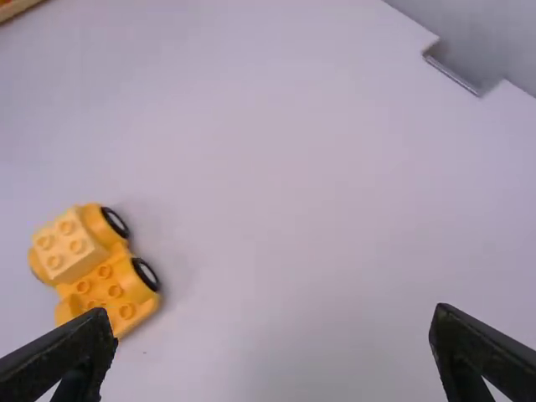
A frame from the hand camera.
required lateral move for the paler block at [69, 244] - left
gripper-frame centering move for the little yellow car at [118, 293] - left by 9.7 centimetres, then down by 6.9 centimetres
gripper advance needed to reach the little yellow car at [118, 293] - 9.2 centimetres
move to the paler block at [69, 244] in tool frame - left by 12.6 centimetres, then down by 3.9 centimetres, then forward by 10.2 centimetres
